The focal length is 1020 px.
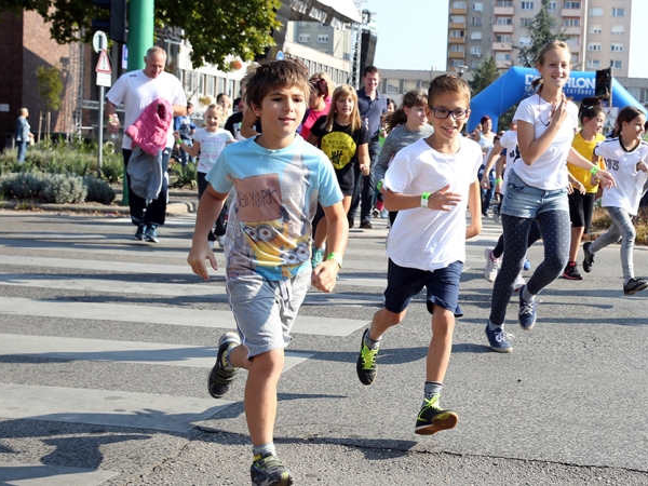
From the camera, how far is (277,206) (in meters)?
4.04

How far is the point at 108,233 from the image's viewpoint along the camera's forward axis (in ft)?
40.9

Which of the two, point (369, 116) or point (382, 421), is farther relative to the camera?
point (369, 116)

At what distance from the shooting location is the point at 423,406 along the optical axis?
14.5ft

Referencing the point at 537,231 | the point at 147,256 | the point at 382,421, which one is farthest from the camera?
the point at 147,256

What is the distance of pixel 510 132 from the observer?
33.5ft

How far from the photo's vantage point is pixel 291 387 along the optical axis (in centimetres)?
530

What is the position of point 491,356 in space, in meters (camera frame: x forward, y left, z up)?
(6.22, -1.03, -0.70)

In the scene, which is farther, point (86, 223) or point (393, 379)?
point (86, 223)

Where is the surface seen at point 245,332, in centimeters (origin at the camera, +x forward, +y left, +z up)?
(391, 30, -34)

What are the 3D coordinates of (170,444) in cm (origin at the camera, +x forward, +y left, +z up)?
(425, 64, -84)

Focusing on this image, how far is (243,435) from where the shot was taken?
440cm

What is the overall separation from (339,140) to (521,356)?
11.3 ft

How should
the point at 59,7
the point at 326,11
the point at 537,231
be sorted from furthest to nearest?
the point at 326,11
the point at 59,7
the point at 537,231

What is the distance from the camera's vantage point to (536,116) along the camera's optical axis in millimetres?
6208

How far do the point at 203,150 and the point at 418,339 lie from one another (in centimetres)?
518

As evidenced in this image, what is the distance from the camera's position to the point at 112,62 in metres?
39.2

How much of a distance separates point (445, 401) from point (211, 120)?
695 centimetres

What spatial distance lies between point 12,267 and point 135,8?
6.75 metres

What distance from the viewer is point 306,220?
412 centimetres

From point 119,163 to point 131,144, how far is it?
829cm

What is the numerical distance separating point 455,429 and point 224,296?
399 cm

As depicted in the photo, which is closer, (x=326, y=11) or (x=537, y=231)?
(x=537, y=231)
